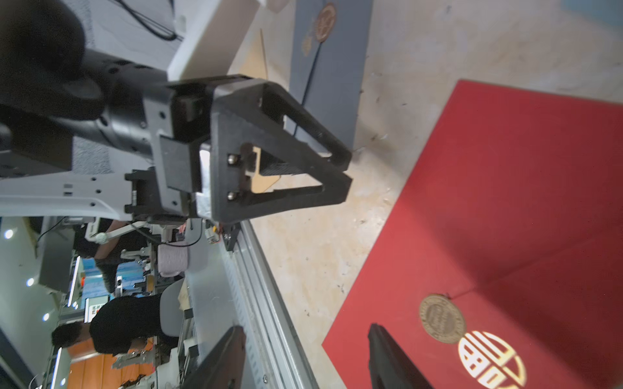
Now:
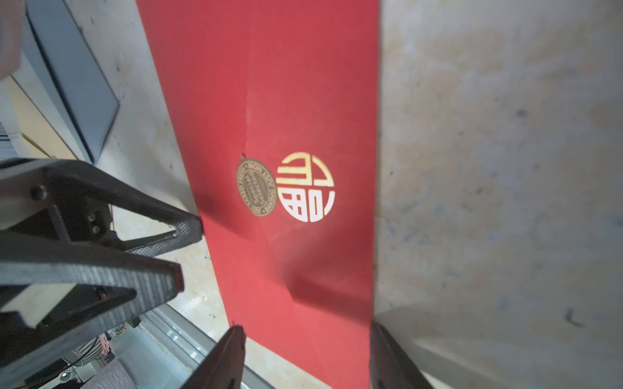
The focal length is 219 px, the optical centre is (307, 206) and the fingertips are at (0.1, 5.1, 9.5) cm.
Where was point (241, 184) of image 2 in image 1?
[427, 304]
